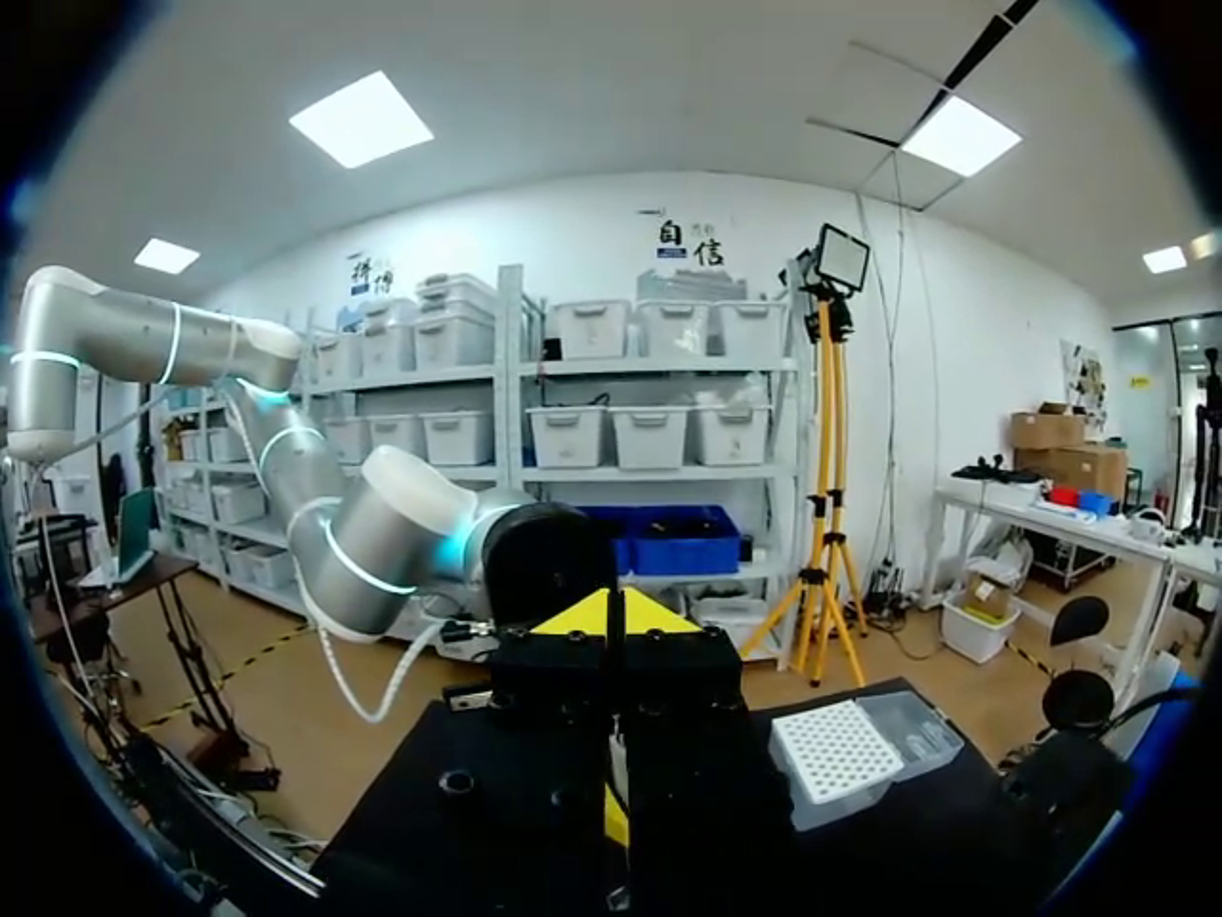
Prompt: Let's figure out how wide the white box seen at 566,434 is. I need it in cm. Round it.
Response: 26 centimeters.

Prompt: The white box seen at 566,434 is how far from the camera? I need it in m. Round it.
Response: 1.50 meters.

